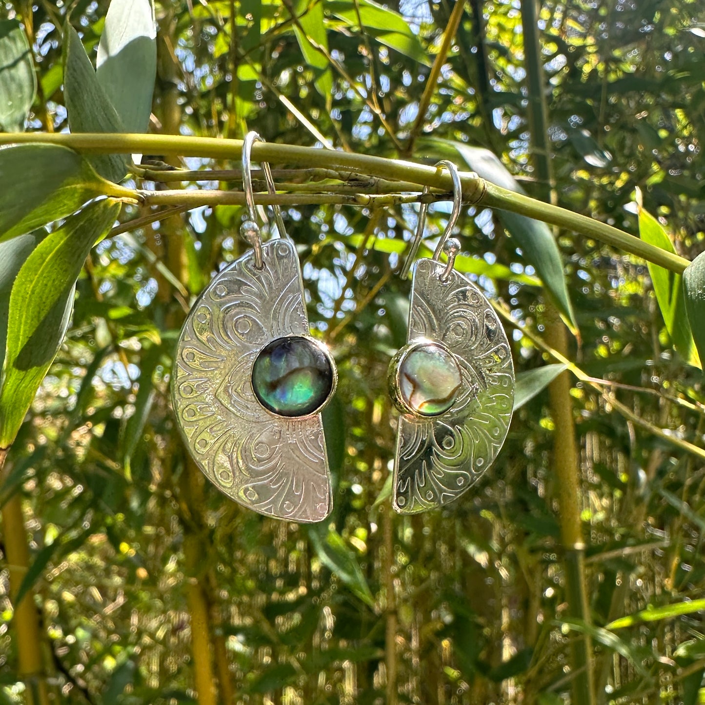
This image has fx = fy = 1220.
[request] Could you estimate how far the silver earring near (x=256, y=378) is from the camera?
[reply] Depth: 0.147 m.
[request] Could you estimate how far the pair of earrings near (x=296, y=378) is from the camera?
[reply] Depth: 0.145 m.
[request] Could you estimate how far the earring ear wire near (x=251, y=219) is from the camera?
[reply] Depth: 0.144 m.
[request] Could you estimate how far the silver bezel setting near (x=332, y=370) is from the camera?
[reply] Depth: 0.149 m.
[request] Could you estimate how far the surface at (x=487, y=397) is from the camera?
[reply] Depth: 0.157 m.
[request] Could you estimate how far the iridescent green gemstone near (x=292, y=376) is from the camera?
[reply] Depth: 0.145 m.
